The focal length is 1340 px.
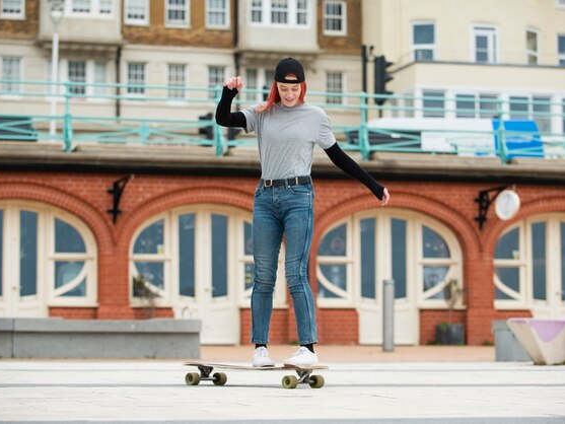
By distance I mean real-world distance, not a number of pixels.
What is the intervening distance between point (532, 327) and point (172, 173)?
10622 mm

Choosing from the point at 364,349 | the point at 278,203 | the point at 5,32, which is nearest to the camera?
the point at 278,203

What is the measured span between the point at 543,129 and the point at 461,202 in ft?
61.7

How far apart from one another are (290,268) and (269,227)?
30 cm

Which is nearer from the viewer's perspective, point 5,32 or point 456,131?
point 456,131

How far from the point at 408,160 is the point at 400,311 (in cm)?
293

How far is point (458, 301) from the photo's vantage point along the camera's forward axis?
25596mm

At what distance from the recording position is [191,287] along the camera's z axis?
81.0ft

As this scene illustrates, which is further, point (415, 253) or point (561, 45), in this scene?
point (561, 45)

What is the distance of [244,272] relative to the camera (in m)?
24.9

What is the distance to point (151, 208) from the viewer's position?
24135mm

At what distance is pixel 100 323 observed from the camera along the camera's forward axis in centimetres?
1760

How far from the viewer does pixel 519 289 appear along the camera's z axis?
26122mm

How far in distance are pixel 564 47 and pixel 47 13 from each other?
1797 centimetres

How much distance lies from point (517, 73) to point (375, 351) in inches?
944

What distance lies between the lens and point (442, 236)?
25.8m

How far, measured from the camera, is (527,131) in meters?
29.6

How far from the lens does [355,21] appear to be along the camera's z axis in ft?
157

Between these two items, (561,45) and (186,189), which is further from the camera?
(561,45)

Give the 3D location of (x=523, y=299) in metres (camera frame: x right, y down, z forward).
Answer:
(4.71, 1.71, 26.09)

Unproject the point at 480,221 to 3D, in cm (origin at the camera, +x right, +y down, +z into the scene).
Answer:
(376, 18, 2544)

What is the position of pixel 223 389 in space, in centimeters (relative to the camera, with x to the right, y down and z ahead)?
(-35, 105, 797)

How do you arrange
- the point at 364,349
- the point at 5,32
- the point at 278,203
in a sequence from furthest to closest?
the point at 5,32
the point at 364,349
the point at 278,203
